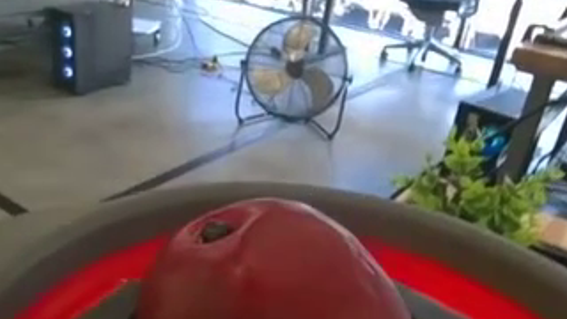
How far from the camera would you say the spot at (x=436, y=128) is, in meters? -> approximately 3.398 meters
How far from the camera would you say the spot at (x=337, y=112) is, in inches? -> approximately 128.0 inches
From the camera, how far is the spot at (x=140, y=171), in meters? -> approximately 2.466 meters
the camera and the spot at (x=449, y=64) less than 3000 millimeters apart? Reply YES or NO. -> NO
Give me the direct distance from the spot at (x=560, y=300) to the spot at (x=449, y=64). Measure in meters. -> approximately 4.516 meters
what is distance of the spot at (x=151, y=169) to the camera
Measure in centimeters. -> approximately 249.7 centimeters
